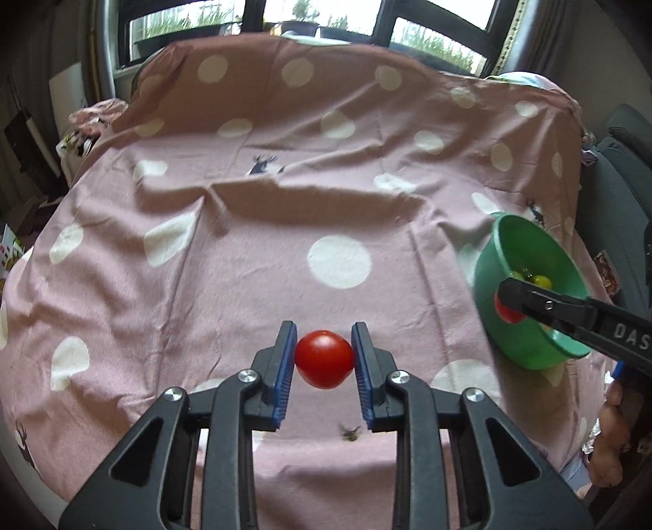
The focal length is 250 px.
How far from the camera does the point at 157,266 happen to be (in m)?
0.199

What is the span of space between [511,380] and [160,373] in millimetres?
329

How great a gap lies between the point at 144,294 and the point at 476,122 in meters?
0.703

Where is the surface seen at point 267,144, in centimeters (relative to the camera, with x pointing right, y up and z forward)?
(-10.1, 20.7, 37.8)

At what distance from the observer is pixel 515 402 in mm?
179

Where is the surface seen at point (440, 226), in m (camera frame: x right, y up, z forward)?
(0.138, 0.050, 0.279)

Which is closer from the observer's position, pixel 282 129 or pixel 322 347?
pixel 322 347

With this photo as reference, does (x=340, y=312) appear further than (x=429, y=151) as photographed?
No

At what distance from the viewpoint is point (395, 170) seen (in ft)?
1.302

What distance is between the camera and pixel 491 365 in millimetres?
175

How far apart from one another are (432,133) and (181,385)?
59.5cm

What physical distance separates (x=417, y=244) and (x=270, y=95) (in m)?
0.423

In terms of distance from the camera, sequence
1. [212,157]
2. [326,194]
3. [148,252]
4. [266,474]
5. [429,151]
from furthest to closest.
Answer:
1. [429,151]
2. [212,157]
3. [326,194]
4. [148,252]
5. [266,474]

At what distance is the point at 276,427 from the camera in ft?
0.227

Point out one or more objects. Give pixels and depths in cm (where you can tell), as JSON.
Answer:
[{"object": "pink spotted cloth", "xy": [252, 284], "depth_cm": 23.1}, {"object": "smooth red tomato", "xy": [324, 358], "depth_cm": 10.8}, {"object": "windows", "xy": [191, 25]}, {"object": "grey chair", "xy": [624, 171]}]

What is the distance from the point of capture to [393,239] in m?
0.289

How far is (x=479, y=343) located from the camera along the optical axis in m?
0.190

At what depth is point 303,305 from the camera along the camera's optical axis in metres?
0.227
